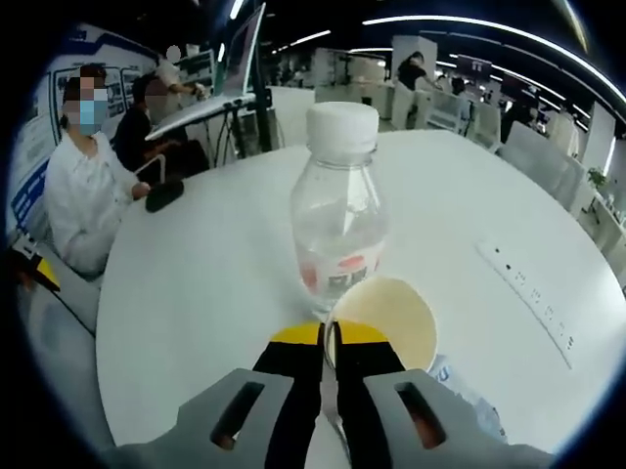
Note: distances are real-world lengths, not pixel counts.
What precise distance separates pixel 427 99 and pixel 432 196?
307.6 centimetres

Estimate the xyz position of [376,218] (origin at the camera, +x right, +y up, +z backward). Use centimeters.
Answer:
(2.6, 0.5, -10.3)

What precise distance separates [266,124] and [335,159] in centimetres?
59.9

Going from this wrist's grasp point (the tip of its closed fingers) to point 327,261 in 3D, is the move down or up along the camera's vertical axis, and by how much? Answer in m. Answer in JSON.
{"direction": "up", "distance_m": 0.038}

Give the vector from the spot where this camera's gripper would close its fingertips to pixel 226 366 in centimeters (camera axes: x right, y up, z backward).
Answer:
(-10.2, -7.3, -1.5)

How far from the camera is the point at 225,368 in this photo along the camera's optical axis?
141mm

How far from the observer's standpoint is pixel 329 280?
0.118 metres

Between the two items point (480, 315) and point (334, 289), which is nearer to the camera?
point (334, 289)

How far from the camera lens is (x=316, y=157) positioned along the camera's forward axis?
0.291 feet

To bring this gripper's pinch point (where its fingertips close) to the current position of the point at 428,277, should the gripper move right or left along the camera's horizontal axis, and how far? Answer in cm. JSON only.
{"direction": "right", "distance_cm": 11.0}

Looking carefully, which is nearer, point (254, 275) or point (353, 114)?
point (353, 114)

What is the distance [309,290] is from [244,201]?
0.789 ft

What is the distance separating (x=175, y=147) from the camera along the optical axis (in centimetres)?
109.3

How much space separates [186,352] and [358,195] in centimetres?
21.6

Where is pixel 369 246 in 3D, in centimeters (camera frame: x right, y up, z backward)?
(2.3, -1.0, -10.7)

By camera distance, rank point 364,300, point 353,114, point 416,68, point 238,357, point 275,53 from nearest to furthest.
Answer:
point 353,114 → point 364,300 → point 238,357 → point 416,68 → point 275,53

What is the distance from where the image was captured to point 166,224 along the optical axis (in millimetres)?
286

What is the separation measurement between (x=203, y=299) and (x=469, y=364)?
0.291 m

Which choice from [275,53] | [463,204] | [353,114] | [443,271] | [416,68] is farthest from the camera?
[275,53]

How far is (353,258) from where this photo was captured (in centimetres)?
10.7

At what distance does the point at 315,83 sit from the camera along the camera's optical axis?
3961mm

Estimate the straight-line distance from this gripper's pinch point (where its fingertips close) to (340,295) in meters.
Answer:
0.012

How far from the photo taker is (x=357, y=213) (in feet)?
0.314

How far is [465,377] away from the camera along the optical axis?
4.91 inches

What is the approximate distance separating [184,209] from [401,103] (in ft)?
11.510

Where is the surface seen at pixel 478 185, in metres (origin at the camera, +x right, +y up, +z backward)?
(0.361, 0.101, -0.381)

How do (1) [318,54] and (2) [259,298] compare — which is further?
(1) [318,54]
